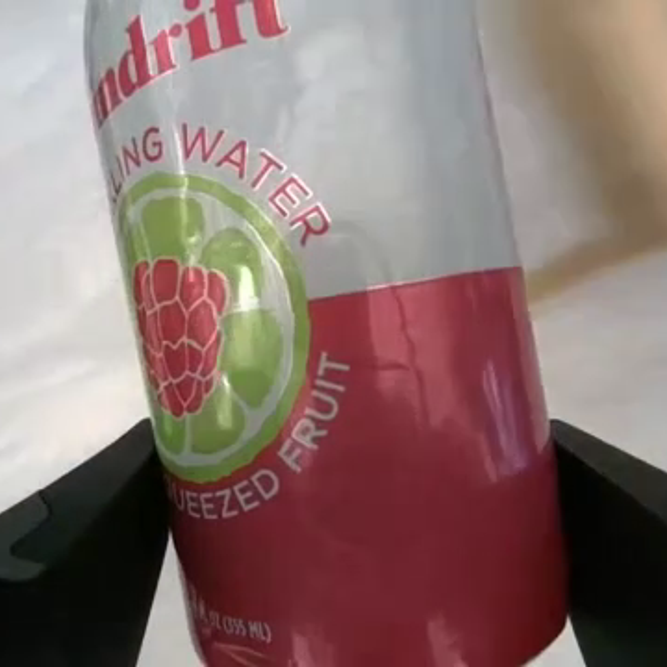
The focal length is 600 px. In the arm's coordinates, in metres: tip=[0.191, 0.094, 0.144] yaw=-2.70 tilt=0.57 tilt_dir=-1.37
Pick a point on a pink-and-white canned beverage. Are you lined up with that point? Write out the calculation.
Pink-and-white canned beverage: pixel (323, 275)
Going straight down, the gripper lands at: (336, 444)
Offset right in the image: about -0.011 m
Offset up in the image: about 0.019 m
Image right, in the arm's axes = (cos(yaw), sin(yaw)) = (cos(-2.70), sin(-2.70)) = (-0.904, -0.427)
Image up, in the arm's axes = (-sin(yaw), cos(yaw)) = (0.427, -0.904)
Move = offset right * image right + offset up * image up = -0.011 * (-0.904, -0.427) + 0.019 * (0.427, -0.904) = (0.018, -0.012) m
Target = tip + move = (0.191, 0.094) + (0.018, -0.012) = (0.209, 0.082) m
Distance to move = sqrt(0.018^2 + (-0.012)^2) = 0.022 m
Lined up (within 0.02 m)? 0.022 >= 0.02, so no
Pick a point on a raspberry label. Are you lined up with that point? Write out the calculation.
Raspberry label: pixel (215, 280)
Going straight down, the gripper lands at: (336, 444)
Offset right in the image: about -0.023 m
Offset up in the image: about 0.019 m
Image right, in the arm's axes = (cos(yaw), sin(yaw)) = (cos(-2.70), sin(-2.70)) = (-0.904, -0.427)
Image up, in the arm's axes = (-sin(yaw), cos(yaw)) = (0.427, -0.904)
Move = offset right * image right + offset up * image up = -0.023 * (-0.904, -0.427) + 0.019 * (0.427, -0.904) = (0.029, -0.007) m
Target = tip + move = (0.191, 0.094) + (0.029, -0.007) = (0.220, 0.087) m
Distance to move = sqrt(0.029^2 + (-0.007)^2) = 0.030 m
Lined up (within 0.02 m)? 0.030 >= 0.02, so no
